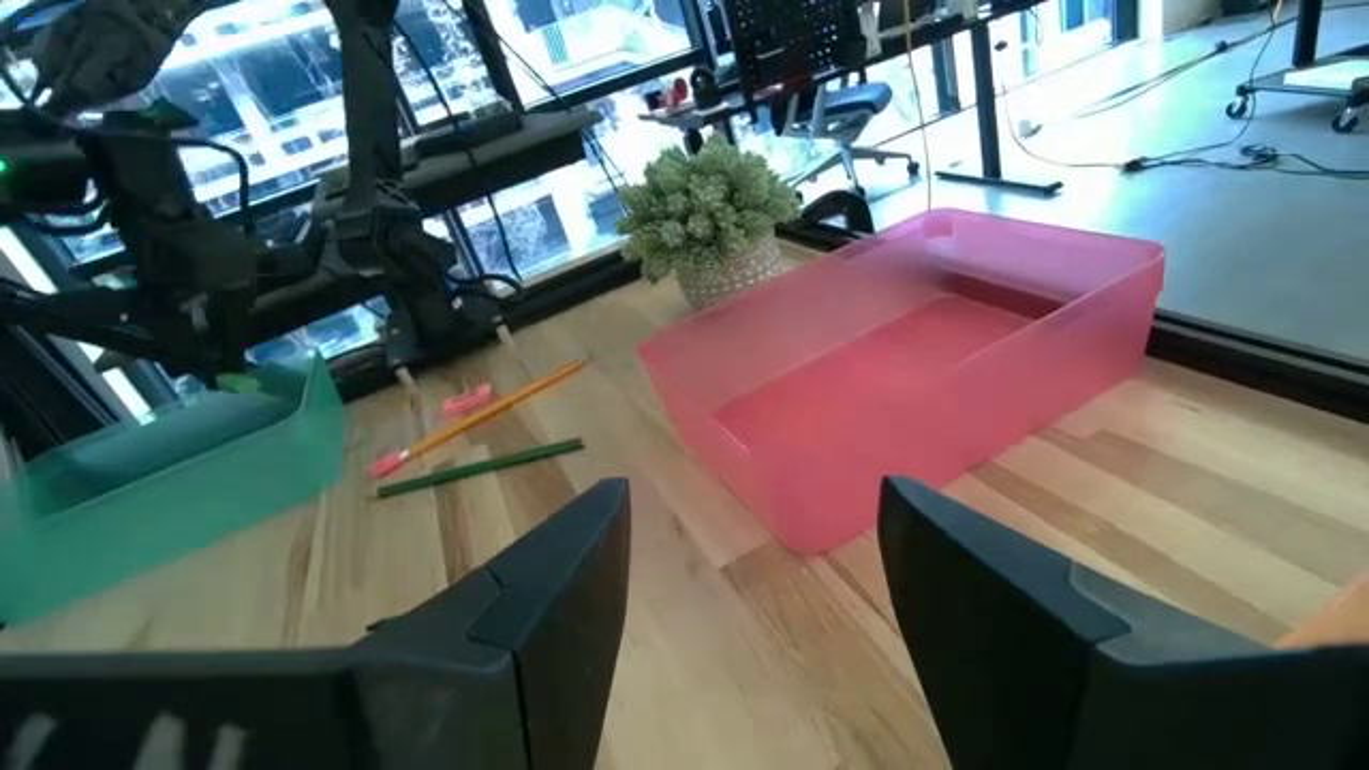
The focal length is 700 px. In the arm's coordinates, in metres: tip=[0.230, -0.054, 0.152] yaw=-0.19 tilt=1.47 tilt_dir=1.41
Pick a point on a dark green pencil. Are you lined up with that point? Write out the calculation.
Dark green pencil: pixel (548, 450)
Going straight down, the gripper lands: below the image
Gap right in the image ≈ -0.166 m
Gap up in the image ≈ 0.330 m
Image right, in the arm's axes = (cos(yaw), sin(yaw)) = (cos(-0.19), sin(-0.19)) = (0.982, -0.189)
Image up, in the arm's axes = (-sin(yaw), cos(yaw)) = (0.189, 0.982)
Move = gap right × image right + gap up × image up = -0.166 × (0.982, -0.189) + 0.330 × (0.189, 0.982) = (-0.101, 0.355) m
Goal = tip + move = (0.230, -0.054) + (-0.101, 0.355) = (0.129, 0.301) m
Distance to move = √((-0.101)² + 0.355²) = 0.369 m
Lined up (within 0.02 m)? 0.369 ≥ 0.02, so no
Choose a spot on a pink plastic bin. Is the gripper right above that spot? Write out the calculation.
Pink plastic bin: pixel (886, 364)
Going straight down, the gripper lands: below the image
Gap right in the image ≈ 0.074 m
Gap up in the image ≈ 0.338 m
Image right, in the arm's axes = (cos(yaw), sin(yaw)) = (cos(-0.19), sin(-0.19)) = (0.982, -0.189)
Image up, in the arm's axes = (-sin(yaw), cos(yaw)) = (0.189, 0.982)
Move = gap right × image right + gap up × image up = 0.074 × (0.982, -0.189) + 0.338 × (0.189, 0.982) = (0.137, 0.318) m
Goal = tip + move = (0.230, -0.054) + (0.137, 0.318) = (0.367, 0.264) m
Distance to move = √(0.137² + 0.318²) = 0.346 m
Lined up (within 0.02 m)? 0.346 ≥ 0.02, so no
